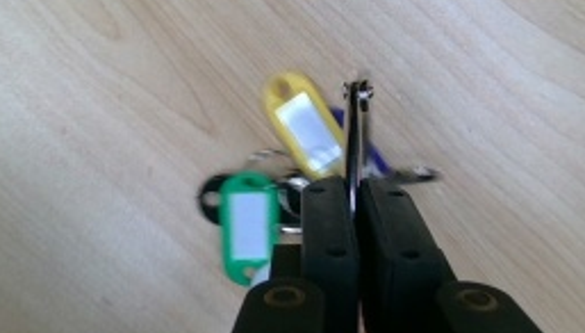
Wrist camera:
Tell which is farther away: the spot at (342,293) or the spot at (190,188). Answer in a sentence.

As for the spot at (342,293) and the spot at (190,188), the farther away is the spot at (190,188).

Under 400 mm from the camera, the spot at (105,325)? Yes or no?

Yes.

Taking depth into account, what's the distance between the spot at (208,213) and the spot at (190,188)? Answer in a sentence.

distance from the spot at (208,213) to the spot at (190,188) is roughly 12 mm

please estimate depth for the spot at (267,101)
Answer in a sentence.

The z-distance from the camera to the spot at (267,101) is 196 mm.

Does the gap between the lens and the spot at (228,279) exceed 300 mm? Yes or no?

No.

